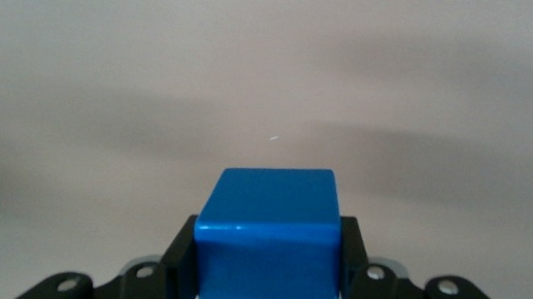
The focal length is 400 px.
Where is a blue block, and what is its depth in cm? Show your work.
Location: (268, 225)
Endpoints: (198, 254), (338, 254)
Apparent size = 338 - 198 = 140 px
True size ~ 4.6 cm
Distance from the camera = focal length * true size / apparent size = 400 * 4.6 / 140 = 13.1 cm
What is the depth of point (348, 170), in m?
0.332
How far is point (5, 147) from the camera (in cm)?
35.3
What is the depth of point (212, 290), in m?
0.132
